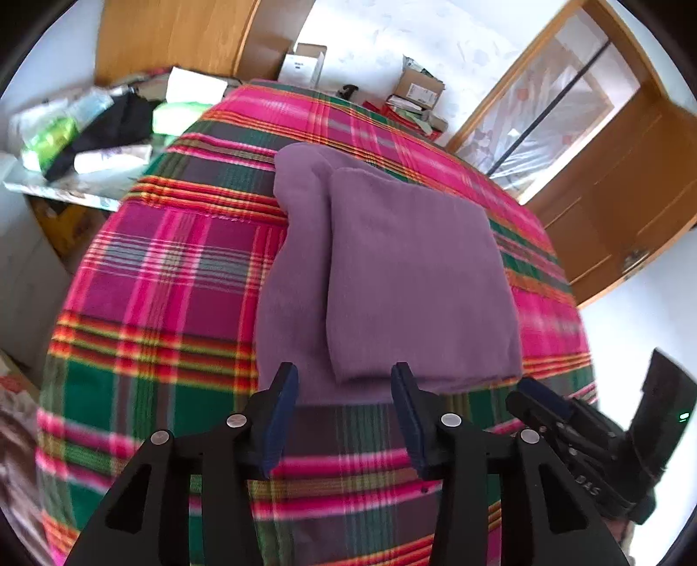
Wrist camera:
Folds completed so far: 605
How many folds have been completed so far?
So far, 605 folds have been completed.
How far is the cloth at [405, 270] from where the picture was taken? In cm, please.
16.7
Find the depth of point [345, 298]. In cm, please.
14.4
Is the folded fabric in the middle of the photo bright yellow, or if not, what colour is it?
Purple
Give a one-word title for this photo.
Folding
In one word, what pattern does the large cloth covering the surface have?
Plaid
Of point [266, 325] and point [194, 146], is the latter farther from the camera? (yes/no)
Yes.
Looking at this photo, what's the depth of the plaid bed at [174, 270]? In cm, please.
14.7
